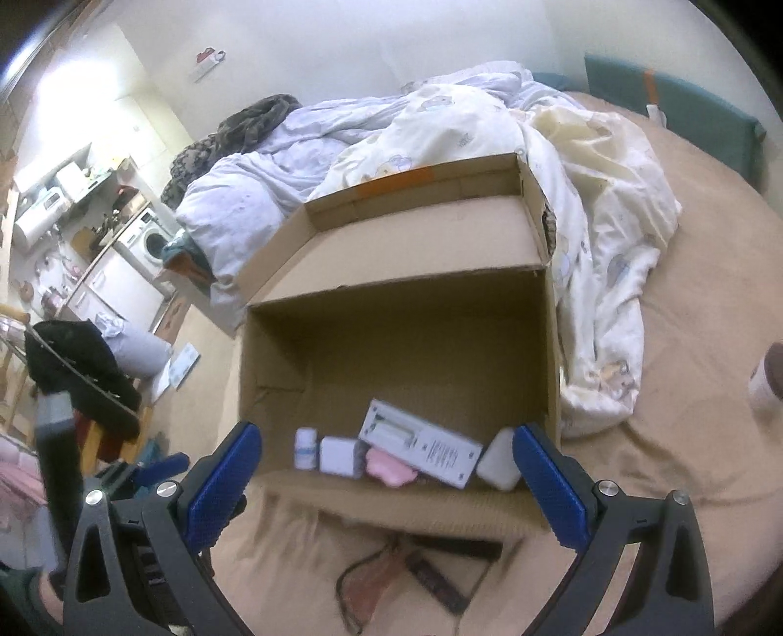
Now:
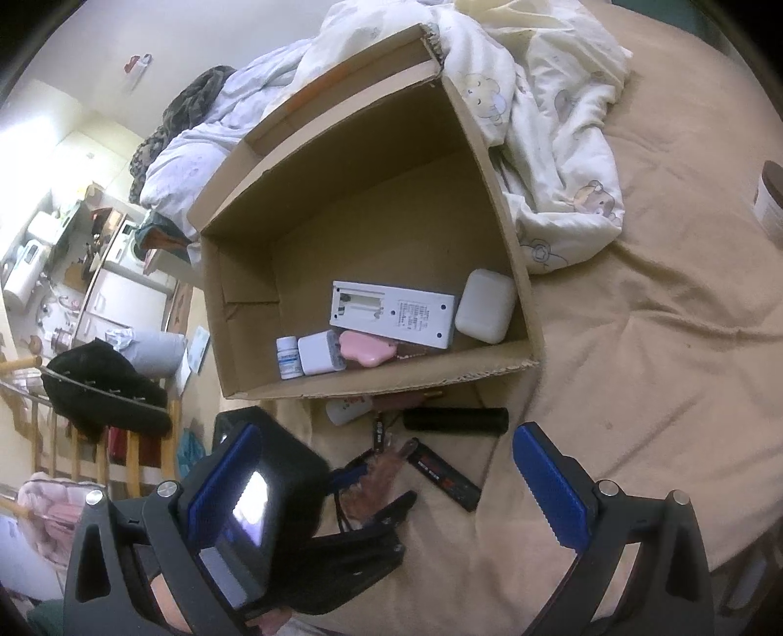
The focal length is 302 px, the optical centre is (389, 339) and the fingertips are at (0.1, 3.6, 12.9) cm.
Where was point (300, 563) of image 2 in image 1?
out of view
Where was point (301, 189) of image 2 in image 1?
[365, 306]
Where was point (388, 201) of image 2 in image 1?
[440, 339]
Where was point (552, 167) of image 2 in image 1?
[591, 338]
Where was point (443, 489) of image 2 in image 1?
[436, 597]
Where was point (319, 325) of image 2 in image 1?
[346, 431]
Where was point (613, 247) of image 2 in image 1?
[621, 423]
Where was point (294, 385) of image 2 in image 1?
[310, 487]
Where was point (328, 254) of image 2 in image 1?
[368, 366]
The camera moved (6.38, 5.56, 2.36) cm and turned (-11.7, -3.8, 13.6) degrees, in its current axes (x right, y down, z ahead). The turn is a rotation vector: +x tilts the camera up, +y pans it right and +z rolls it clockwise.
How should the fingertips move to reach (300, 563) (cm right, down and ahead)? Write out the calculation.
In image 1: out of view, so can't triangulate
Depth ≈ 11.5 cm
Right of the camera ≈ -4.5 cm
Down from the camera ≈ 11.2 cm
From the fingertips = (right, down, depth) − fingertips = (-4.5, 11.2, 11.5) − (0.1, 3.6, 12.9) = (-4.6, 7.6, -1.4) cm
Would closing now pinch that exact spot? no
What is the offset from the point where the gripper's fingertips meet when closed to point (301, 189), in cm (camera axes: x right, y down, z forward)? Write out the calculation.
In image 1: (365, 306)
Lens distortion: too large to triangulate
Depth ≈ 24.4 cm
Right of the camera ≈ -8.1 cm
Down from the camera ≈ -13.8 cm
From the fingertips = (right, down, depth) − fingertips = (-8.1, -13.8, 24.4) − (0.1, 3.6, 12.9) = (-8.2, -17.4, 11.5) cm
Would closing now pinch that exact spot? no
